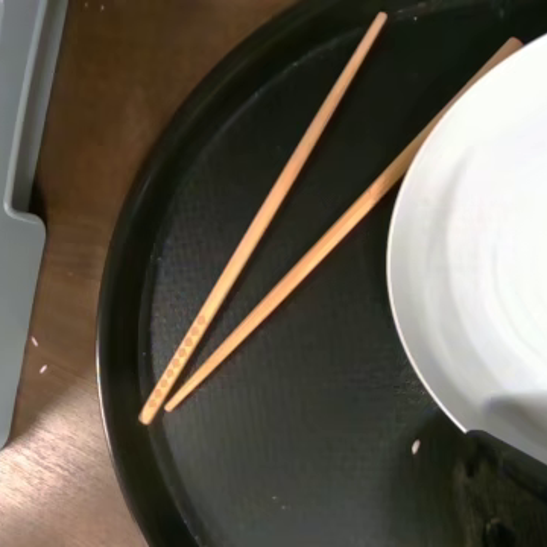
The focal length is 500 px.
| the round tray at pixel x=278, y=464 L/R of the jaws | right |
| vertical error from the gripper's centerline to the round tray at pixel x=278, y=464, wrist view (centimetres; use signs: + is up) | -12.3 |
| the round tray at pixel x=278, y=464 offset from the gripper tips along pointing direction (centimetres) | 11.8 |
